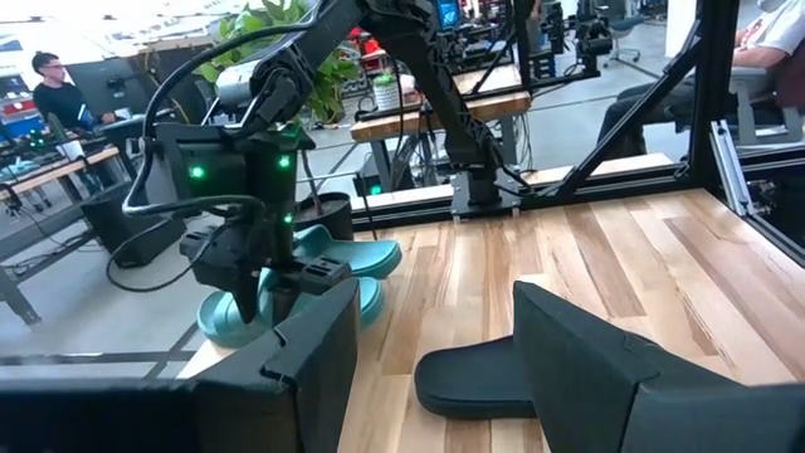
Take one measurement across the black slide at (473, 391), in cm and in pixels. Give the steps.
Real span ≈ 7.6 cm
Edges: (464, 347), (479, 418)
Span in pixels = √((479 − 464)² + (418 − 347)²) = 73 px
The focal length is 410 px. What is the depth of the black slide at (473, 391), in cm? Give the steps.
Distance from the camera = focal length × real span / span in pixels = 410 × 7.6 / 73 = 42.7 cm
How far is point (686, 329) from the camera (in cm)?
44.8
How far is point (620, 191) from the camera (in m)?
0.745
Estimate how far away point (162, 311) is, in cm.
276.2
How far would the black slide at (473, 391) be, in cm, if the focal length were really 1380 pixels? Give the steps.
Distance from the camera = focal length × real span / span in pixels = 1380 × 7.6 / 73 = 143.7 cm
